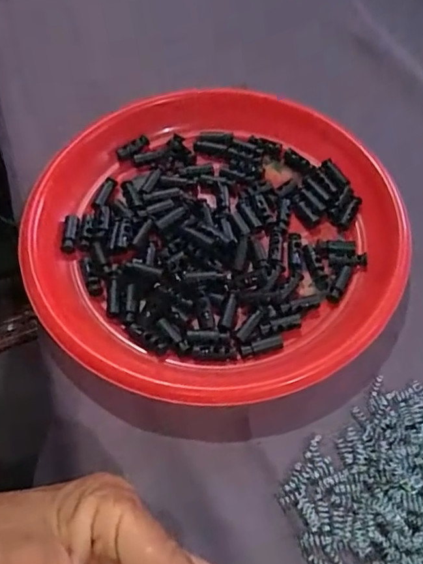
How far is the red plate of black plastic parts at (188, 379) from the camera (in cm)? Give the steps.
Endpoints: (18, 246), (411, 246)
True span ~ 24.7 cm
Span in the image = 411 - 18 = 393 px
Focal length ~ 500 px
Depth = focal length * true span / span in the image = 500 * 24.7 / 393 = 31.4 cm
